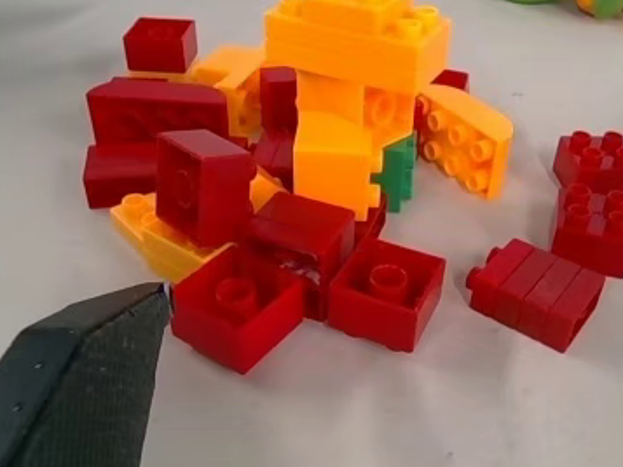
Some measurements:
[INFO] the dark-green block @ [395, 171] vs the point at [88, 345] closest: the point at [88, 345]
[INFO] spatial distance the point at [88, 345] to the dark-green block @ [395, 171]: 19.1 centimeters
[INFO] the point at [110, 419] distance from lens: 8.1 centimeters
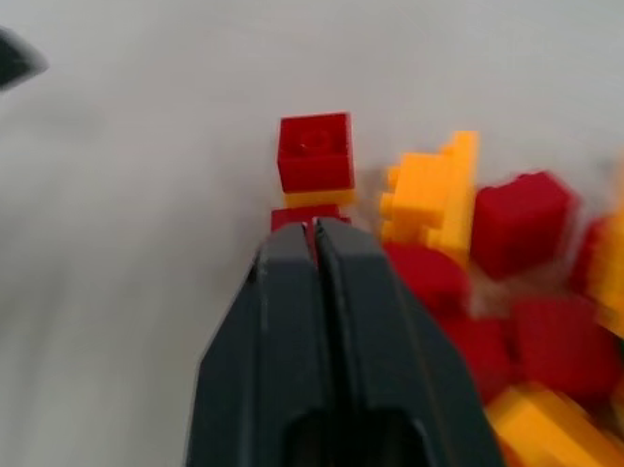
[INFO] the point at [277, 256] vs the lone red brick @ [315, 155] closest: the point at [277, 256]
[INFO] spatial distance the lone red brick @ [315, 155] to the point at [439, 349]: 13.9 centimeters
[INFO] the point at [19, 414] distance from lens: 17.5 centimeters
